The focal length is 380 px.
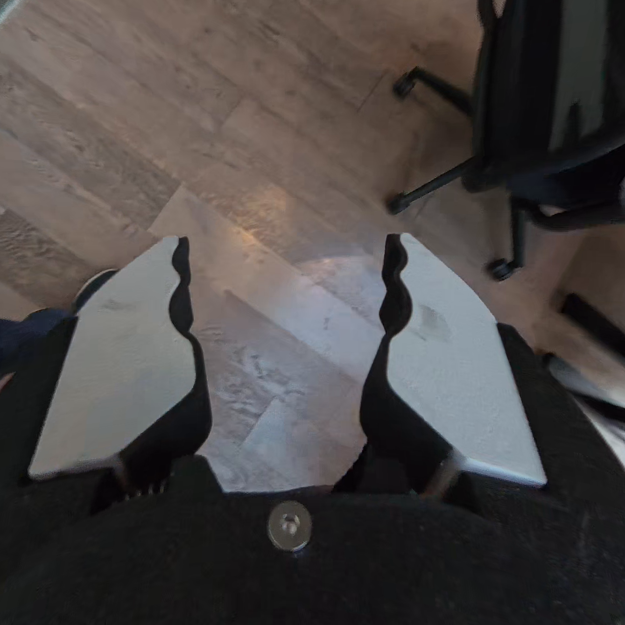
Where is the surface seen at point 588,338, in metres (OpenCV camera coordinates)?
(0.860, 0.062, 1.266)

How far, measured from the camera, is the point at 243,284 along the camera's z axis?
1.07 metres

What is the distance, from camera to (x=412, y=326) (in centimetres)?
9.1

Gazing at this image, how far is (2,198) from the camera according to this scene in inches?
36.93

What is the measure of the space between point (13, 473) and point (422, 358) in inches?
2.95

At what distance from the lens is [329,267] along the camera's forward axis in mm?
1110

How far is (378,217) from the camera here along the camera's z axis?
112.4 centimetres

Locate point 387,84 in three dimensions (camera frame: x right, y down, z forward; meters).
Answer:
(0.229, -0.719, 1.097)

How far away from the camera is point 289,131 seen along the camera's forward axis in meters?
1.06

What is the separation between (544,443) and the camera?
7.0 centimetres

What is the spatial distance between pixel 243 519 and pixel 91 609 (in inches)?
0.73

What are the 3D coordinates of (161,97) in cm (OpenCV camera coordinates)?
(-44.4, -63.0, 98.7)

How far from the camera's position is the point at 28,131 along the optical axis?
93.4cm

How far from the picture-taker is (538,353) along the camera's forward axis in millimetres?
1242

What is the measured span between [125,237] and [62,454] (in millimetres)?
1087
